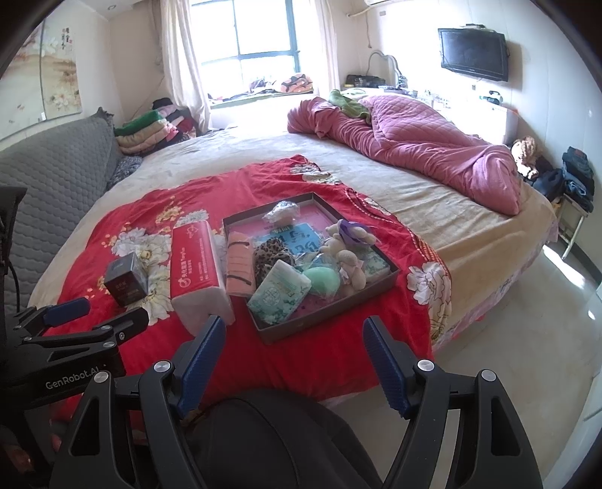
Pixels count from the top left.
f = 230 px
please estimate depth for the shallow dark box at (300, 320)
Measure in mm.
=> ~291 millimetres
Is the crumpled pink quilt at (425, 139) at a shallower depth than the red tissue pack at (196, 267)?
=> No
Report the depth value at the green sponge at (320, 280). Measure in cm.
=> ~31.7 centimetres
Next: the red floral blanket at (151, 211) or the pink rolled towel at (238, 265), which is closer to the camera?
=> The pink rolled towel
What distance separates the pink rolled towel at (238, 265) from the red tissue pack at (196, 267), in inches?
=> ~2.4 inches
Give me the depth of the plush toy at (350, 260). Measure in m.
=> ~0.317 metres
